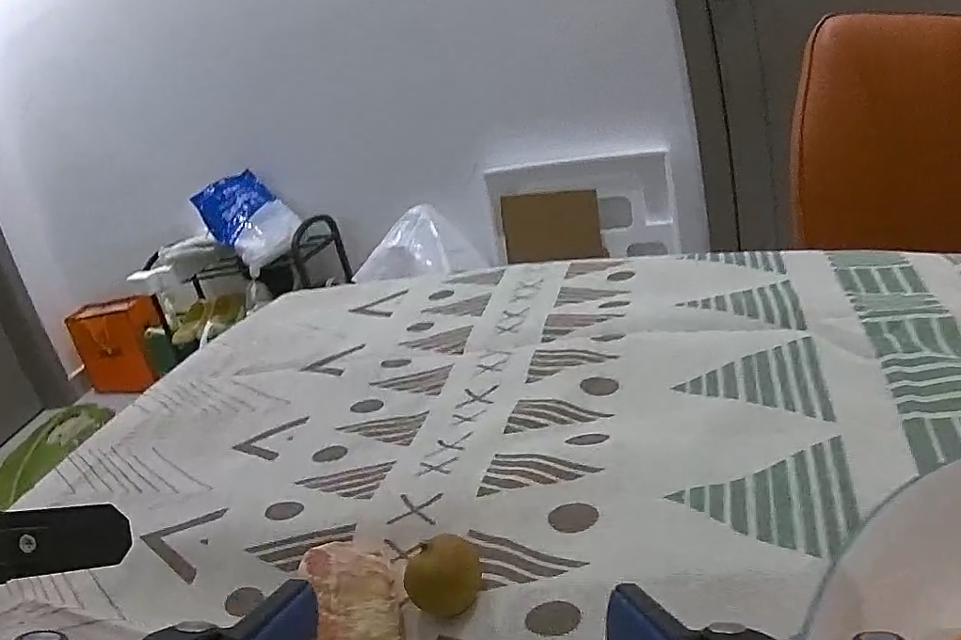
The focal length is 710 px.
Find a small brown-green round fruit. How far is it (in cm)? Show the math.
Position in the image: (441, 579)
Edge pixels: (416, 605), (473, 549)
Span in the image = √((473 − 416)² + (605 − 549)²) = 80 px
Physical span ≈ 2.8 cm
Distance from the camera = focal length × physical span / span in the image = 710 × 2.8 / 80 = 24.8 cm
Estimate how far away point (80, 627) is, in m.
0.274
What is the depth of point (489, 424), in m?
0.329
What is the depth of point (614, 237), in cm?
164.7
